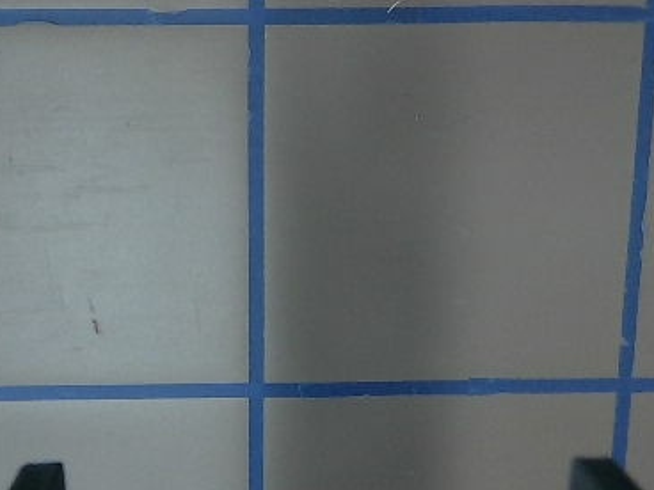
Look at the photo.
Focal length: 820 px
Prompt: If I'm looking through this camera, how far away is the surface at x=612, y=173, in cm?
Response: roughly 52.9 cm

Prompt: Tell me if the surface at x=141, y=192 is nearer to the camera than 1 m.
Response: yes

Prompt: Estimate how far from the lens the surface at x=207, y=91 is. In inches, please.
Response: roughly 19.4 in

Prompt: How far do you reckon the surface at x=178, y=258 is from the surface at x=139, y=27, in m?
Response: roughly 0.145 m

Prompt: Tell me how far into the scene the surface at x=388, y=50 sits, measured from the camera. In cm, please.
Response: roughly 49.7 cm

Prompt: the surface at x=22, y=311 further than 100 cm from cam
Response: no

